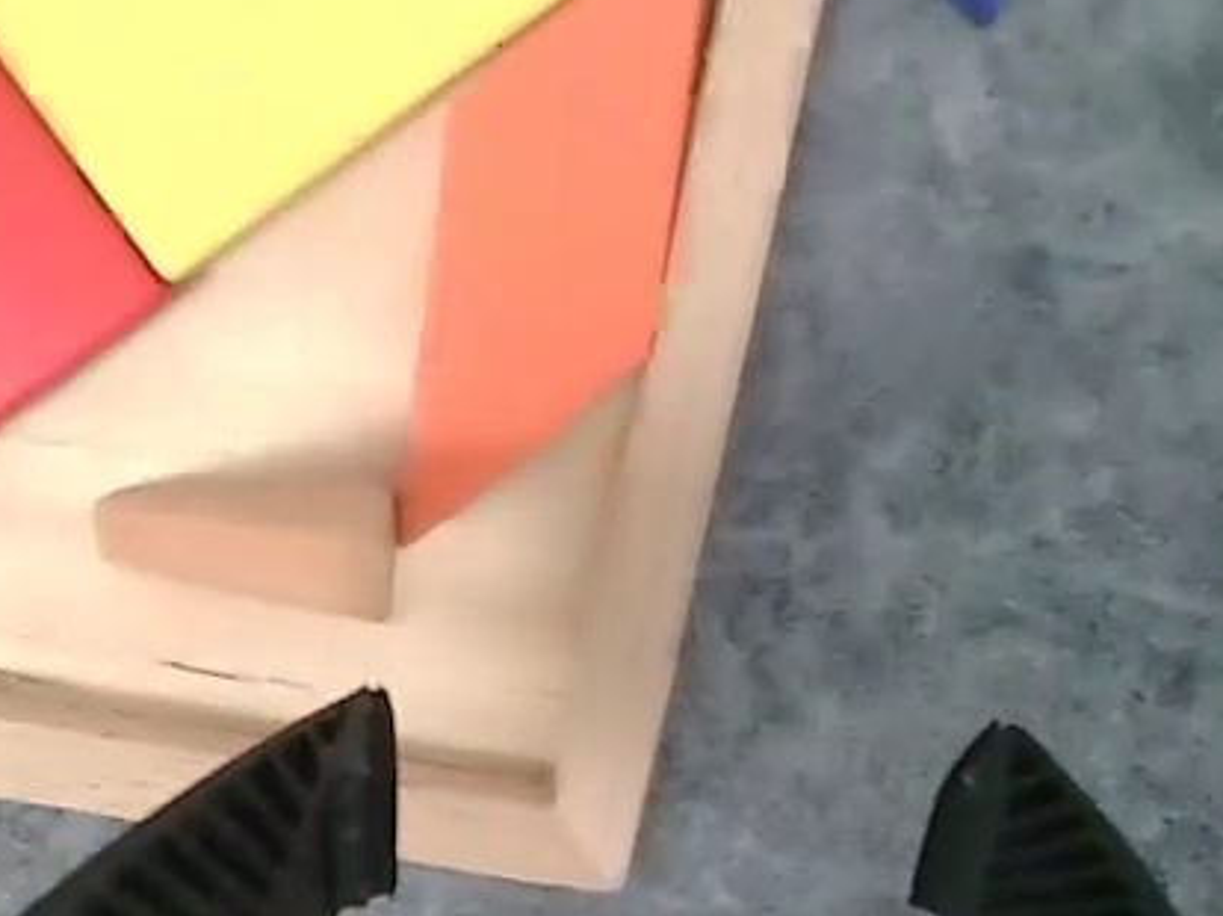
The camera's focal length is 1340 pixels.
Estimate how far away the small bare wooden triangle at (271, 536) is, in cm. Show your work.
Physical size ≈ 3.5 cm
Endpoints: (96, 536), (394, 536)
Size in the image = 394 − 96 = 298 px
Distance from the camera = focal length × physical size / size in the image = 1340 × 3.5 / 298 = 15.7 cm
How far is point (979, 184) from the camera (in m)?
0.155
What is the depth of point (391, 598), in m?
0.153
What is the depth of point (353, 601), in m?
0.152
